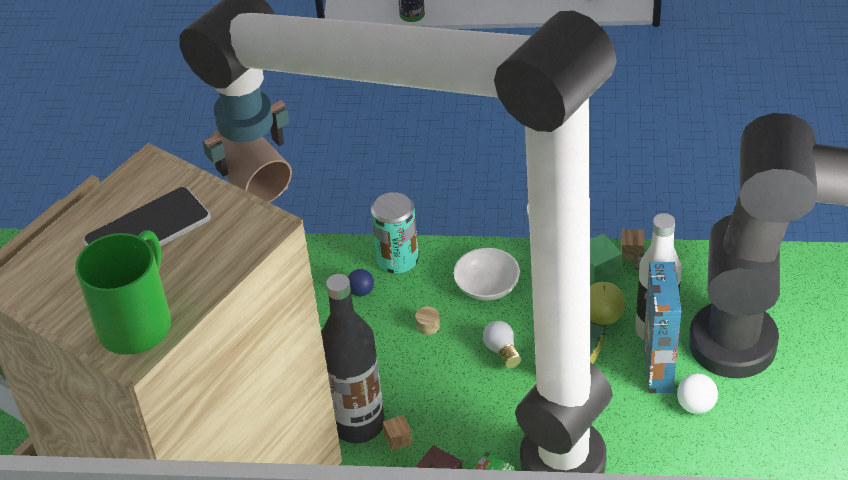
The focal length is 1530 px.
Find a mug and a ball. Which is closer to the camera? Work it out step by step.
Mug: pixel (129, 306), depth ≈ 162.6 cm
Ball: pixel (697, 393), depth ≈ 213.8 cm
Comparison: 162.6 < 213.8
Closer: mug
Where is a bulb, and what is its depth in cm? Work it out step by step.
Position in the image: (501, 342)
Edge pixels: (487, 325), (520, 359)
Size in pixels = sqrt((520 - 487)^2 + (359 - 325)^2) = 47 px
Physical size ≈ 7.3 cm
Distance from the camera = focal length * physical size / size in pixels = 1530 * 7.3 / 47 = 237.6 cm
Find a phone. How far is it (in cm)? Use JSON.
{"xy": [159, 218], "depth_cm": 181.1}
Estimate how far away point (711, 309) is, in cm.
220.1
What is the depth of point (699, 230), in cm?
326.7
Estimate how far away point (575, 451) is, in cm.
205.6
